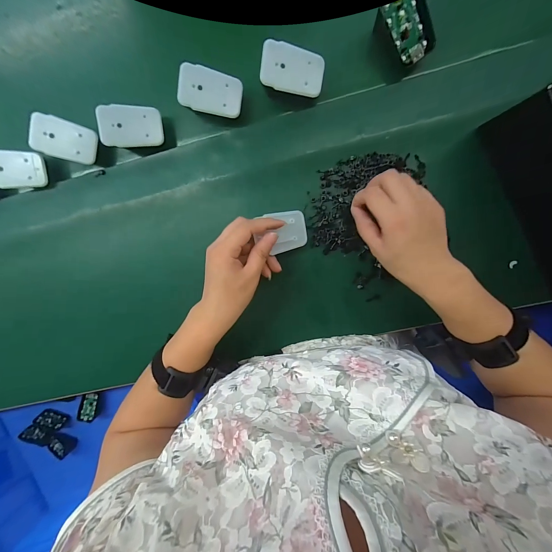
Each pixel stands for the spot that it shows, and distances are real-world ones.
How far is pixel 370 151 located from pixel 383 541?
1.112ft

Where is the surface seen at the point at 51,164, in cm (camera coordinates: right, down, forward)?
(-29.4, -14.7, 34.5)

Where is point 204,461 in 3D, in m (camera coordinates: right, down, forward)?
(-0.051, 0.133, 0.188)

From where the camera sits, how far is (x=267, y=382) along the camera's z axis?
0.226 metres

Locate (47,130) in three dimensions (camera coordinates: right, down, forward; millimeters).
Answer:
(-266, -170, 307)

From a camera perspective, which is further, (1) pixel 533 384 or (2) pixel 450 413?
(1) pixel 533 384

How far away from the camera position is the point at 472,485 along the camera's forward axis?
15.8 centimetres

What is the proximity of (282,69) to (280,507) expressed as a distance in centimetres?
37.7

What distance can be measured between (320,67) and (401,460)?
36.9 centimetres

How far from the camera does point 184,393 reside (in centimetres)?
30.3

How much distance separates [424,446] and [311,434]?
75 mm

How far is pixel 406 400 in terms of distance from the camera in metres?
0.187

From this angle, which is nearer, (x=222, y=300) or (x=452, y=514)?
(x=452, y=514)

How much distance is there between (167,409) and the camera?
0.299 meters

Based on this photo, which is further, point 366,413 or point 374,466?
point 366,413

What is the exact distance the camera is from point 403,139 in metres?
0.311

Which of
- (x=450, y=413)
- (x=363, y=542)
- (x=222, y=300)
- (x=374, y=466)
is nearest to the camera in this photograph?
(x=363, y=542)

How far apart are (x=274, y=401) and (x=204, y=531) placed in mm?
85

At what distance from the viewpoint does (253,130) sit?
1.071 feet

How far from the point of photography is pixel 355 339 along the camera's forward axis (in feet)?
1.121

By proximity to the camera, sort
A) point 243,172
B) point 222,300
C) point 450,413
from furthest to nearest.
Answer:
point 243,172 → point 222,300 → point 450,413

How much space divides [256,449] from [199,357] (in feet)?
0.450

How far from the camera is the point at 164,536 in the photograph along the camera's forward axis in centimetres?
14.9
